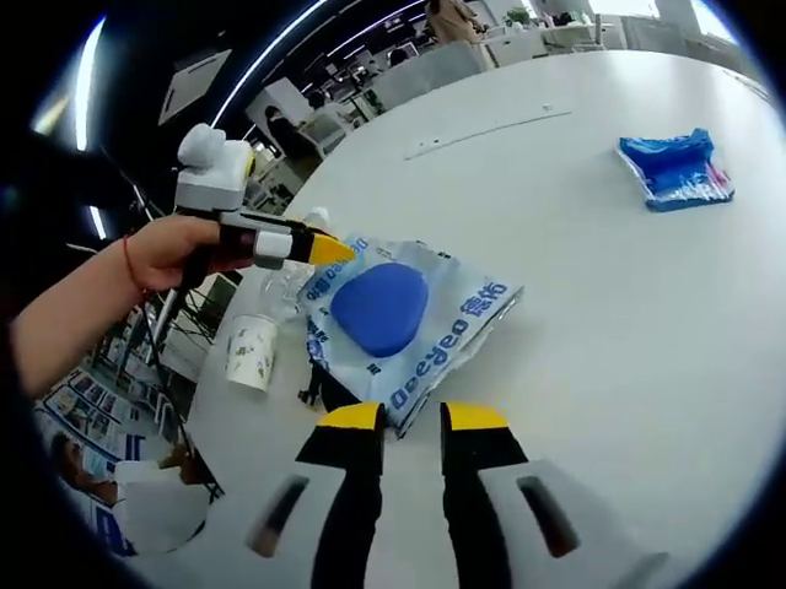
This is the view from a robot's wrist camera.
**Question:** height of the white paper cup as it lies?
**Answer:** As it sits, the white paper cup is 58 mm tall.

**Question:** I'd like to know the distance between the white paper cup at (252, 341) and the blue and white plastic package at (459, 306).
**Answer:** The Euclidean distance from the white paper cup at (252, 341) to the blue and white plastic package at (459, 306) measures 231 mm.

